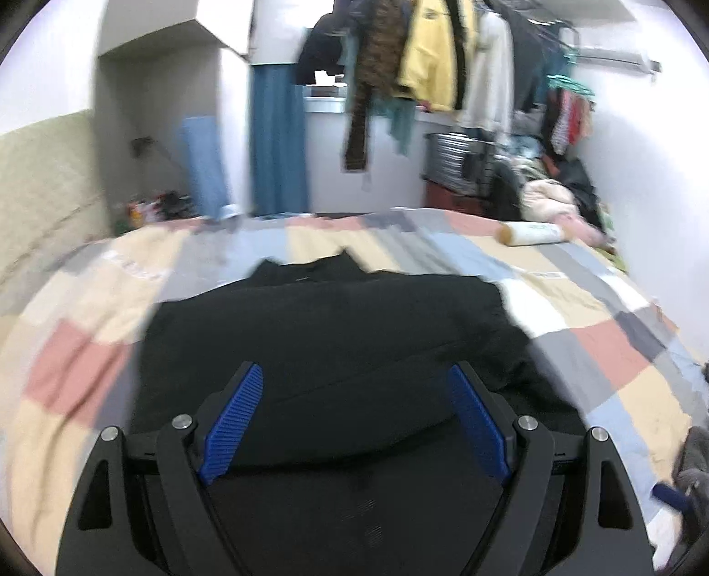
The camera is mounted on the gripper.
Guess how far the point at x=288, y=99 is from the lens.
155.0 cm.
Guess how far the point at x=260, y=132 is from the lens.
160.1 cm.
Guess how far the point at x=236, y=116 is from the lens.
122.2 cm.
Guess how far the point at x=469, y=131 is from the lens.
173.6 cm.
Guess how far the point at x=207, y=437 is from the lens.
6.2 cm.
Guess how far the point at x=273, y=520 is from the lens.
17.3 cm.
